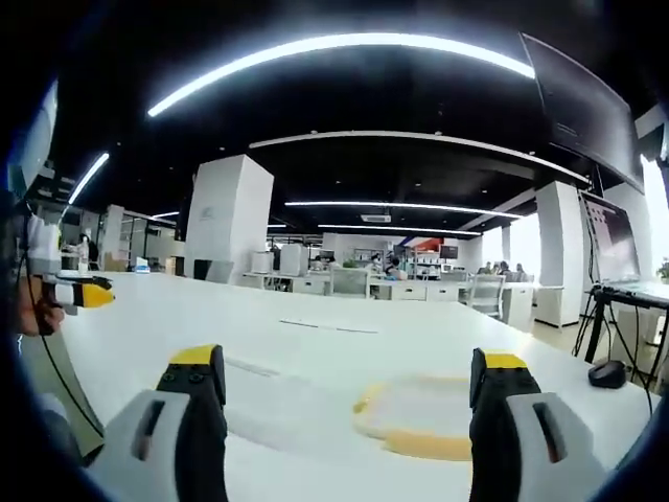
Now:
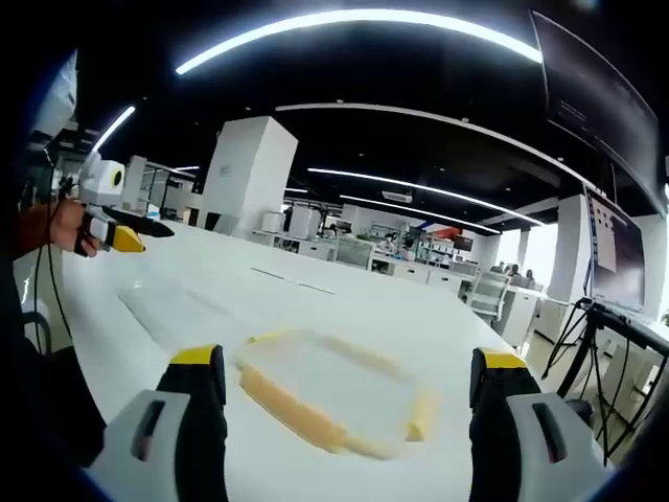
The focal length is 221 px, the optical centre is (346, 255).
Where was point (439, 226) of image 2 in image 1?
[420, 239]
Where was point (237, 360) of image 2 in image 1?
[369, 430]
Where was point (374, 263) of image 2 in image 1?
[370, 288]
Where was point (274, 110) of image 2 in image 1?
[248, 147]
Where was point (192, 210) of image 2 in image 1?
[178, 259]
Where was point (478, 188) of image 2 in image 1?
[455, 196]
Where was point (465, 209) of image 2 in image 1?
[444, 218]
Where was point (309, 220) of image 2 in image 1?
[299, 255]
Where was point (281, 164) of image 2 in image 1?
[261, 202]
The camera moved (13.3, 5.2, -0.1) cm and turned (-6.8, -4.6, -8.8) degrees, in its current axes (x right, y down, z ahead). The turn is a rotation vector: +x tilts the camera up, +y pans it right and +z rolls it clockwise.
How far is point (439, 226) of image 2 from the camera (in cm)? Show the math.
Same point in image 1: (420, 239)
Lens distortion: too large to triangulate
Estimated depth ~ 534.1 cm
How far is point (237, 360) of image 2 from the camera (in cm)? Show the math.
Same point in image 1: (369, 430)
Lens distortion: too large to triangulate
Estimated depth ~ 20.9 cm
